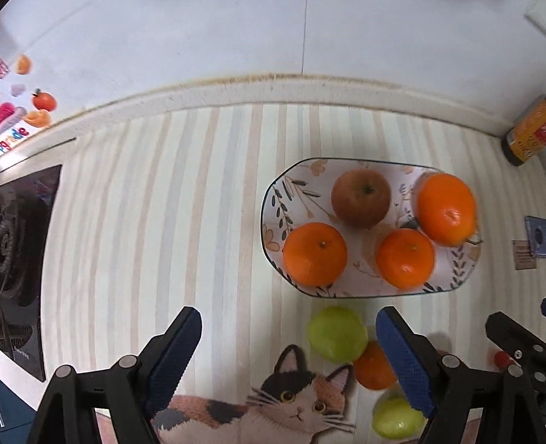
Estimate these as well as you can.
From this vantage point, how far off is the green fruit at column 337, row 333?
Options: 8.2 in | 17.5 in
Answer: 8.2 in
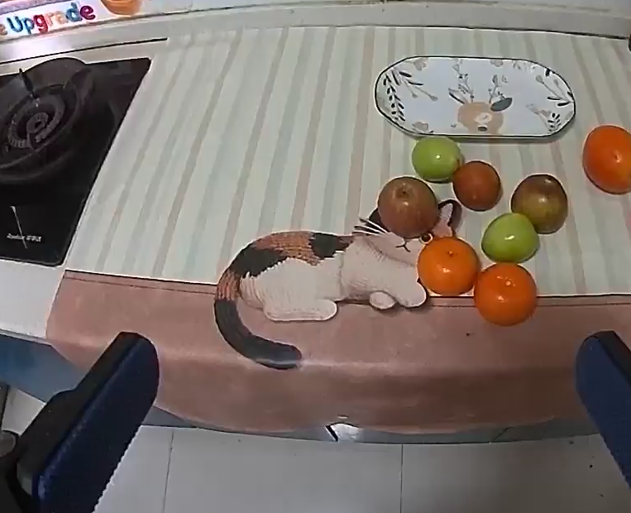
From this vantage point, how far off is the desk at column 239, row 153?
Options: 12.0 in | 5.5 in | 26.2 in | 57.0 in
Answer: 26.2 in
